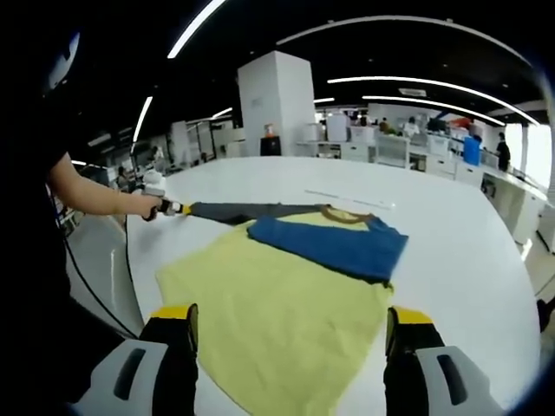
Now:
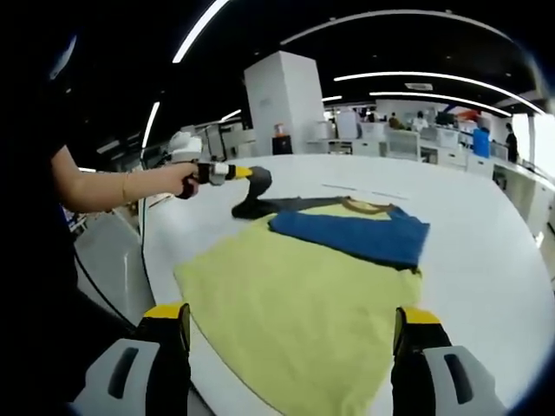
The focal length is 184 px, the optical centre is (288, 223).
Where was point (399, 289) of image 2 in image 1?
[369, 302]
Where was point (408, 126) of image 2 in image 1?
[400, 131]
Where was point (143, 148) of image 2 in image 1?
[134, 142]
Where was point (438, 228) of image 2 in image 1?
[417, 239]
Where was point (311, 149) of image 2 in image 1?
[300, 150]
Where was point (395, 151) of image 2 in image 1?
[384, 156]
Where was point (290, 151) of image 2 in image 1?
[279, 152]
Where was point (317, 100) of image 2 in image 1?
[309, 102]
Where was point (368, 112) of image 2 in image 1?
[359, 115]
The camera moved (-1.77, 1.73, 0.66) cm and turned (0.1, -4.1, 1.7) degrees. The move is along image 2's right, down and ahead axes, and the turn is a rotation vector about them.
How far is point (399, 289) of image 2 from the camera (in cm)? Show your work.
Match in image 1: (369, 302)
Lens distortion: too large to triangulate
Depth ≈ 19.4 cm
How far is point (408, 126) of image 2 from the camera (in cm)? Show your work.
Match in image 1: (400, 131)
Lens distortion: too large to triangulate
Depth ≈ 445.9 cm
